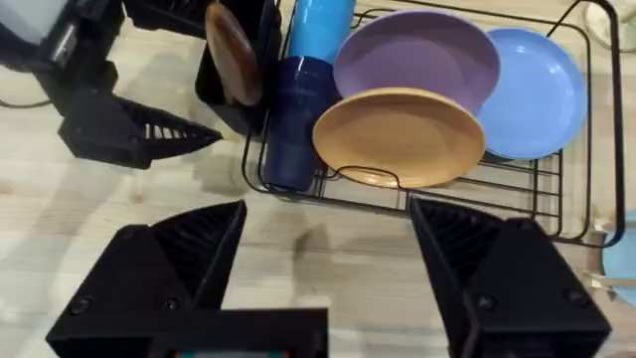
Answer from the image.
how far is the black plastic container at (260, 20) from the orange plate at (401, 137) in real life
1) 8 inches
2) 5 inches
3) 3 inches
1

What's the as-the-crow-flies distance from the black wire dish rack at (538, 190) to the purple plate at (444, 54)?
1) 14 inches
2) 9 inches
2

